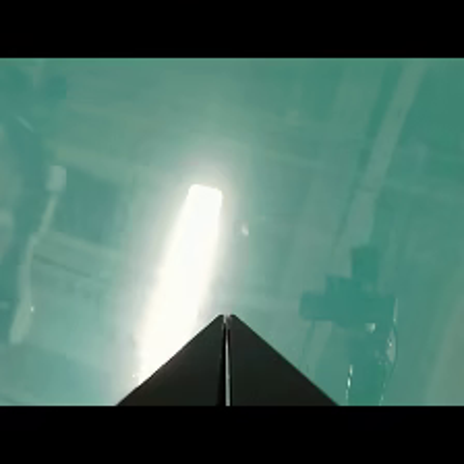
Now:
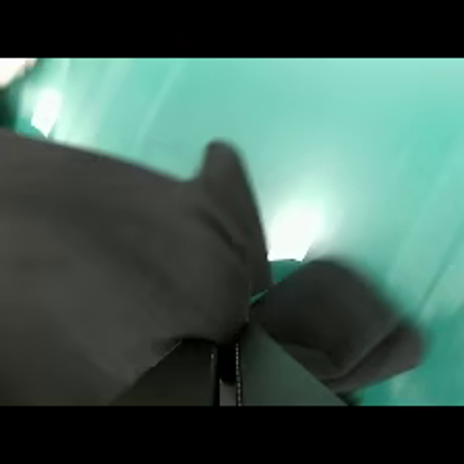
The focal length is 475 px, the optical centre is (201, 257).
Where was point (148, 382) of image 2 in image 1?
on the gripper
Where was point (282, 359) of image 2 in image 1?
on the gripper
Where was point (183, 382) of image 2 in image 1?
on the gripper
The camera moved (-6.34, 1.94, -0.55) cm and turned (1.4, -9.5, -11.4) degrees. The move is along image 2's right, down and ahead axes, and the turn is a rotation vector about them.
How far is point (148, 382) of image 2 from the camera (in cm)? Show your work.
Same point in image 1: it moves with the camera, so can't triangulate
Depth: about 11.4 cm
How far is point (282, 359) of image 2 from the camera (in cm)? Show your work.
Same point in image 1: it moves with the camera, so can't triangulate
Depth: about 13.1 cm
